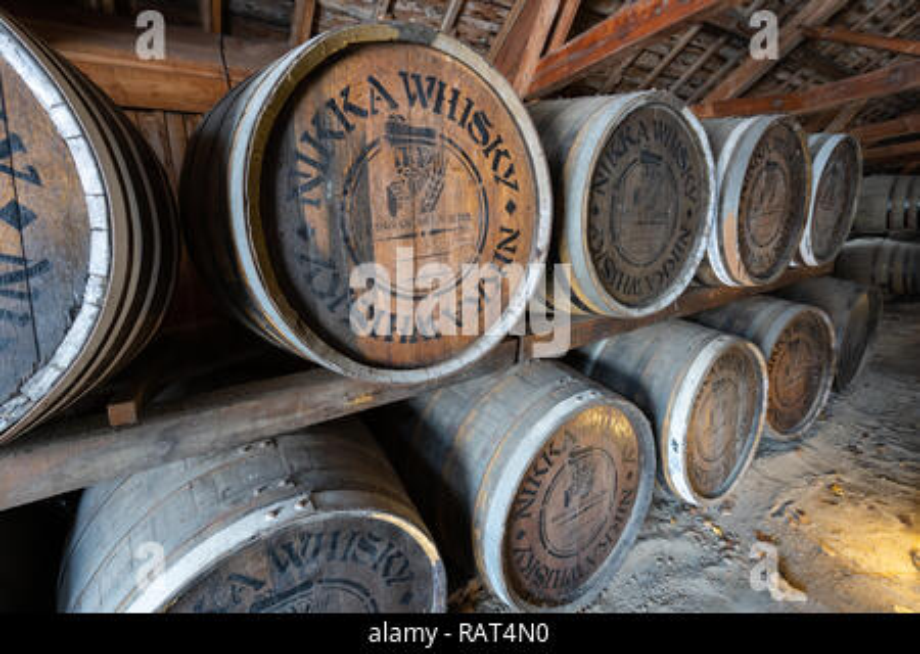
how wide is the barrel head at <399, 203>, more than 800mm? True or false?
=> False.
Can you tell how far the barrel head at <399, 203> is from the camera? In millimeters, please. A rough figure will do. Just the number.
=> 964
